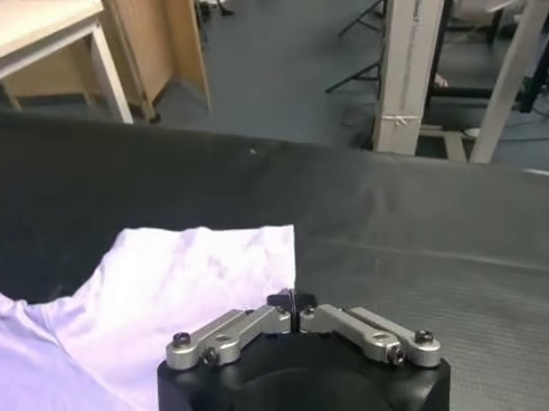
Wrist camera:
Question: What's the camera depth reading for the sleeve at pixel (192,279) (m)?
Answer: 0.267

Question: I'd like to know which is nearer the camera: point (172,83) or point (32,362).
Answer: point (32,362)

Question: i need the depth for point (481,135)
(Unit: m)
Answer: 1.226

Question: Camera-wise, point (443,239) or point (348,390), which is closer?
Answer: point (348,390)

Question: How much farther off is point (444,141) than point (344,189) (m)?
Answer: 1.392

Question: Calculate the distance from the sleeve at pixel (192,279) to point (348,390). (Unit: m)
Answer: 0.161

